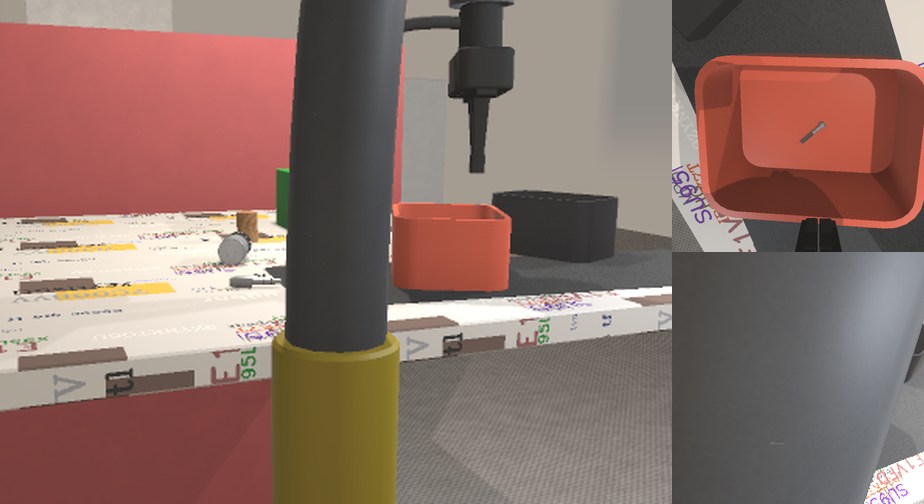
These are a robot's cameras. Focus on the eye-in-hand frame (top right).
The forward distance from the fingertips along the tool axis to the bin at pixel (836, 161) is 4 in.
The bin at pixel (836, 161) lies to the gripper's right.
